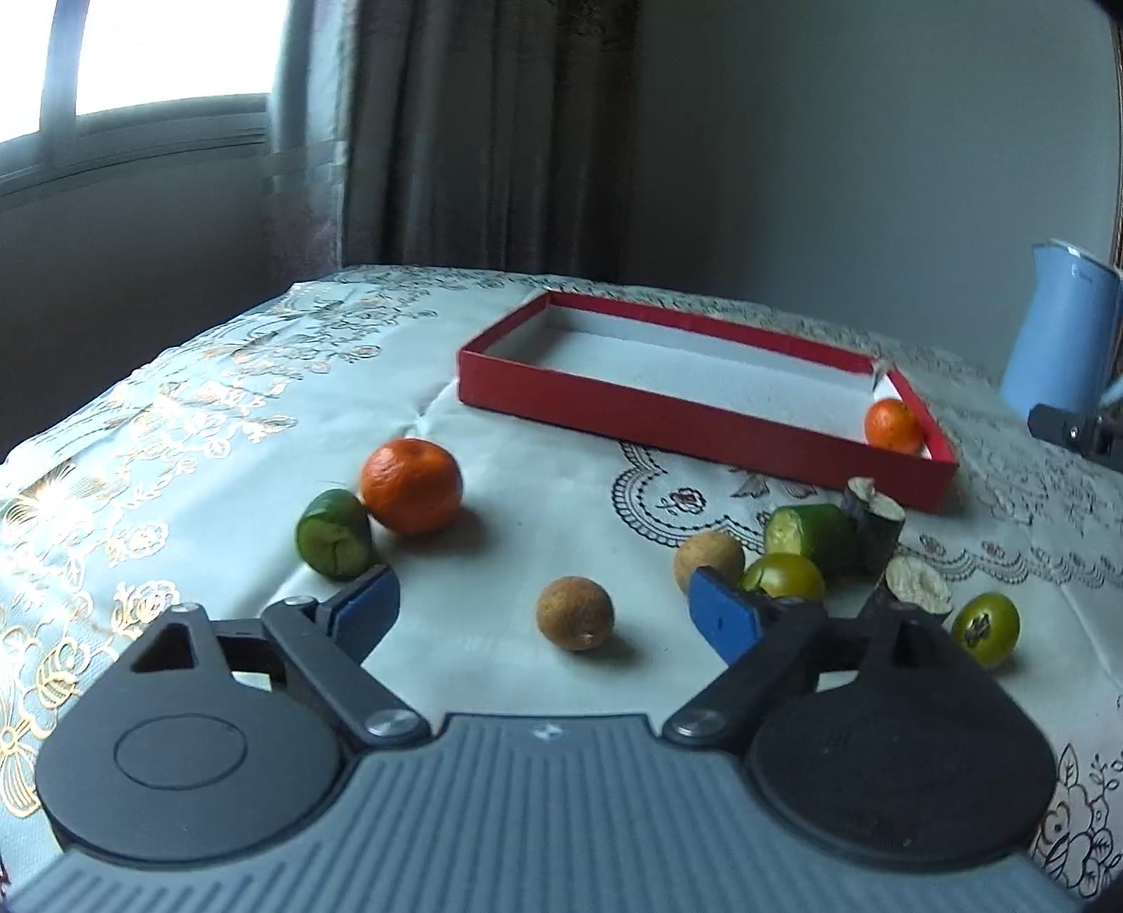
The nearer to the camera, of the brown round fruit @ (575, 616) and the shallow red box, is the brown round fruit.
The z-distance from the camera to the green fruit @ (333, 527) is 18.5 cm.
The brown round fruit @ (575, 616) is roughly 2.6 cm across.
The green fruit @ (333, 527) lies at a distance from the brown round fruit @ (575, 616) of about 9.5 cm.
